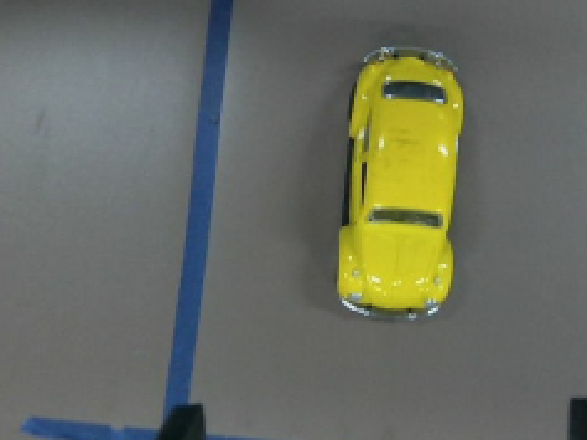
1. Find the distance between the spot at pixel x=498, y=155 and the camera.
approx. 26.5 cm
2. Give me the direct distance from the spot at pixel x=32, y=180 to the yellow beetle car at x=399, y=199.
approx. 16.1 cm
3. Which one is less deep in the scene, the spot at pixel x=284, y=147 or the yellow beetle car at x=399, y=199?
the yellow beetle car at x=399, y=199
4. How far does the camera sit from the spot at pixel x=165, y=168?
approx. 27.0 cm
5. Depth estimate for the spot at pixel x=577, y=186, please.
approx. 26.3 cm
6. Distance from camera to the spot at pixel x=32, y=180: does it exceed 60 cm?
nope
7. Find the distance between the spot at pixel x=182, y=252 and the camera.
approx. 26.9 cm
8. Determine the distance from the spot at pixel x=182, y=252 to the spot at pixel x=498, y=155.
approx. 14.8 cm
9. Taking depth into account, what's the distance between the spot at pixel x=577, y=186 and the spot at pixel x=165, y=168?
approx. 18.5 cm
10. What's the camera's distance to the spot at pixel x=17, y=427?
approx. 27.0 cm
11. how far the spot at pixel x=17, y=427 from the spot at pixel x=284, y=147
approx. 16.7 cm
